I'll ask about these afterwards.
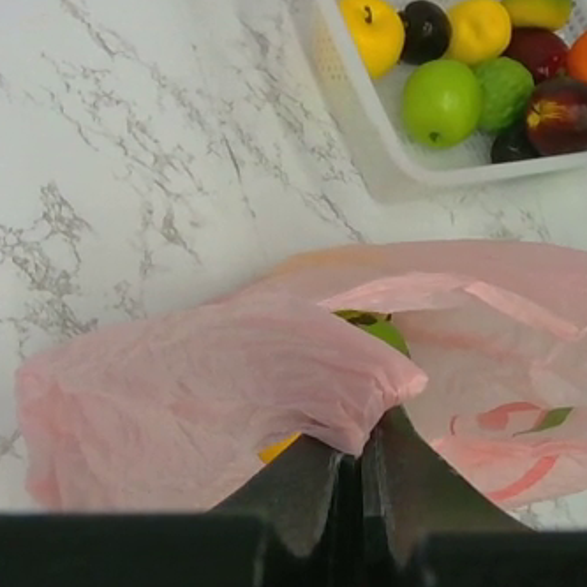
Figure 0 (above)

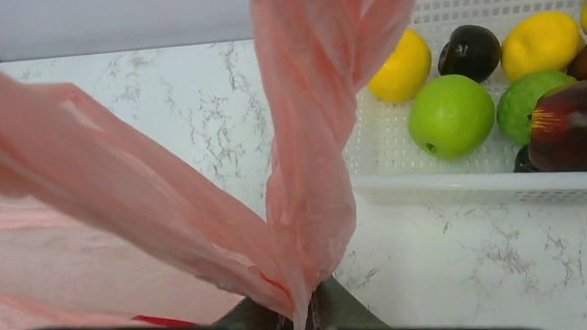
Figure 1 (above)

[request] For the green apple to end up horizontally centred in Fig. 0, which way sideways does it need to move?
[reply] left
